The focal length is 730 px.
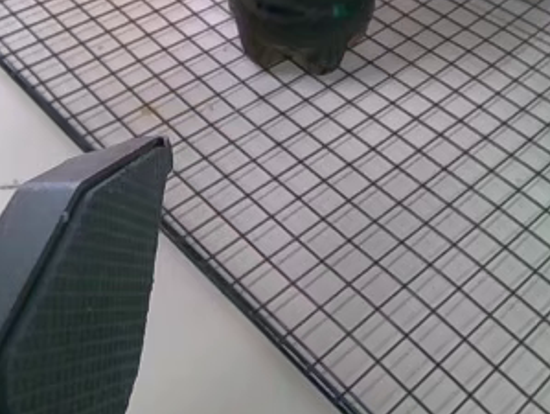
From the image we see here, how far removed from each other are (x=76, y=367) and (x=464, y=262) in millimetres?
188

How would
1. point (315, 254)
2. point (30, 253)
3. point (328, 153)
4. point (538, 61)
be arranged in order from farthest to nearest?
point (538, 61)
point (328, 153)
point (315, 254)
point (30, 253)

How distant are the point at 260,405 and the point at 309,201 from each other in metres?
0.075

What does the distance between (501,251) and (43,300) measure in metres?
0.203

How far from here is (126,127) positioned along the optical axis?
0.927ft

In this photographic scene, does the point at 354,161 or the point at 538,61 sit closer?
the point at 354,161

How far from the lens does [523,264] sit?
0.241 meters

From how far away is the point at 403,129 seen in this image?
0.920ft

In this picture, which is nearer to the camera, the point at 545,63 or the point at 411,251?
the point at 411,251

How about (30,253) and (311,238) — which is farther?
(311,238)

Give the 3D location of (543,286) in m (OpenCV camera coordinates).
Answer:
(0.089, 0.026, 0.236)

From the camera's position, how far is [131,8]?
1.083ft

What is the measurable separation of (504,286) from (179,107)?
0.462ft

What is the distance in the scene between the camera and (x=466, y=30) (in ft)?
1.046

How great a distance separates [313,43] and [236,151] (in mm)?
53

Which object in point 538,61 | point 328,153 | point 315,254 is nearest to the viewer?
point 315,254

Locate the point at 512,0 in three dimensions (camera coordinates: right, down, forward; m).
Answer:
(0.115, -0.099, 0.332)

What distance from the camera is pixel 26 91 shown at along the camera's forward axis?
0.295 metres

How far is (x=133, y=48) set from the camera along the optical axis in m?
0.313

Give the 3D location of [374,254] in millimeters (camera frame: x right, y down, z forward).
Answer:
(34, 16, 245)

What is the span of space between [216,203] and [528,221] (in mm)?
110

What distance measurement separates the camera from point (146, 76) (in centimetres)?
30.1

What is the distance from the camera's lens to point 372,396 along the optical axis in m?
0.214
